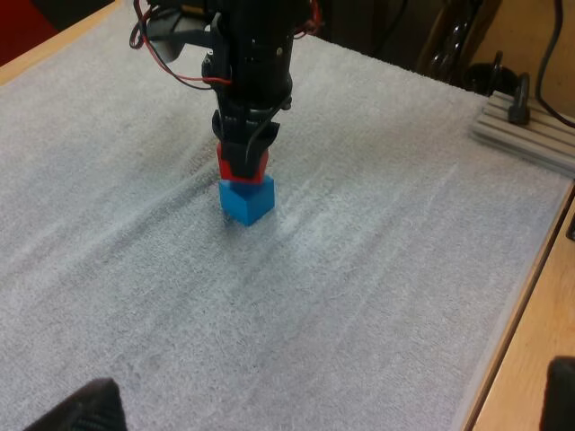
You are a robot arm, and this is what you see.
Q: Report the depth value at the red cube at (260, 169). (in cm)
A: 49.7 cm
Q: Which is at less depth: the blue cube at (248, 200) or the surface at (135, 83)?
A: the blue cube at (248, 200)
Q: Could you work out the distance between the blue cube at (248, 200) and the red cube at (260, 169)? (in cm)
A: 3.7 cm
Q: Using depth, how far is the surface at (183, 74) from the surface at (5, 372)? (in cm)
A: 41.9 cm
